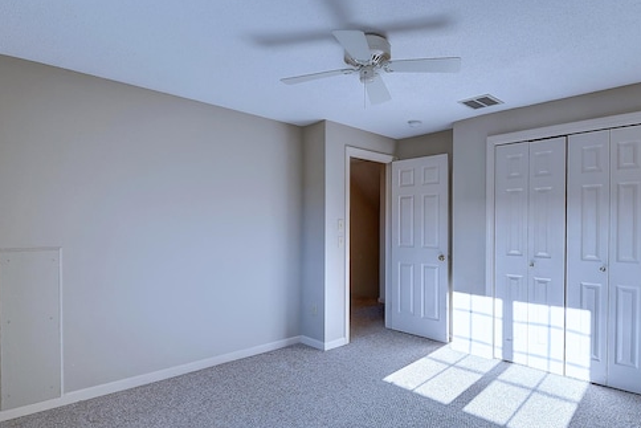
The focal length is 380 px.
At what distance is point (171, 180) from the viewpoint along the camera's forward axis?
350cm

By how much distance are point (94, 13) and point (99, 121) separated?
44.0 inches

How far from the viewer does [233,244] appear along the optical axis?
3871 mm

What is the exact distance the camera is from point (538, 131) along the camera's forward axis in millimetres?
3284

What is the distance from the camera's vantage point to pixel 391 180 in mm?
4758

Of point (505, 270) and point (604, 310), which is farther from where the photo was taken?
point (505, 270)

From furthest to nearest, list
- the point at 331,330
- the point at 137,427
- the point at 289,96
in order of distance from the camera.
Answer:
1. the point at 331,330
2. the point at 289,96
3. the point at 137,427

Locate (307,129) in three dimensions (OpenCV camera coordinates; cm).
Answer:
(-12, -95, 437)

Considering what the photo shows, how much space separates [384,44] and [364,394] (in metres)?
2.48

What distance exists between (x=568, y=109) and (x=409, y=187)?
1.86 meters

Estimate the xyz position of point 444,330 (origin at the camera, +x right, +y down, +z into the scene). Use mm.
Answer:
(1397, 1307, 4144)

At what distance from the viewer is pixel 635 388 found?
8.82 feet

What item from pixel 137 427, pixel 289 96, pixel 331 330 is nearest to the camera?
pixel 137 427

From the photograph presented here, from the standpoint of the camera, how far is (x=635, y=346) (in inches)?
106

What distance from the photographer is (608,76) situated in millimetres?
2643

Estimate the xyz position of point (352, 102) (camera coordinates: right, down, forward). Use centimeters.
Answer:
(31, -100, 348)

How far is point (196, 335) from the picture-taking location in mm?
3601

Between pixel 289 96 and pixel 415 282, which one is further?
pixel 415 282

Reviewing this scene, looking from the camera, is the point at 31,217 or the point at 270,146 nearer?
the point at 31,217

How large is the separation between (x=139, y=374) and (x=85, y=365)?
40 centimetres

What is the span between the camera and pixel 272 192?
4170 mm

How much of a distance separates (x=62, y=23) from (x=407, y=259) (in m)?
3.69

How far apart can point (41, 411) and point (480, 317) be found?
3650 mm
